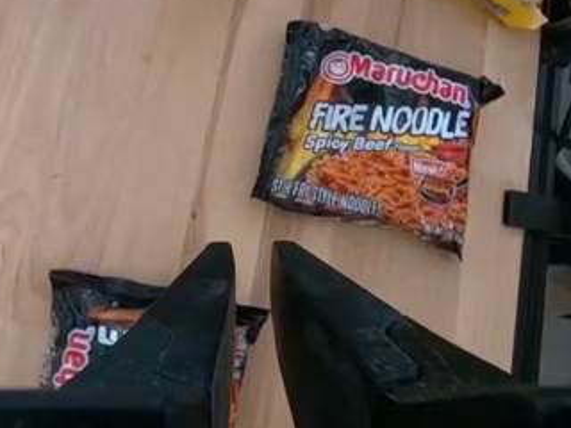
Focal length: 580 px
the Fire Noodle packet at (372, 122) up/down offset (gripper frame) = down: 3.9 centimetres
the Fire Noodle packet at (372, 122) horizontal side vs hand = right
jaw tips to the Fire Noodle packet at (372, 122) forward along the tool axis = 25.5 centimetres
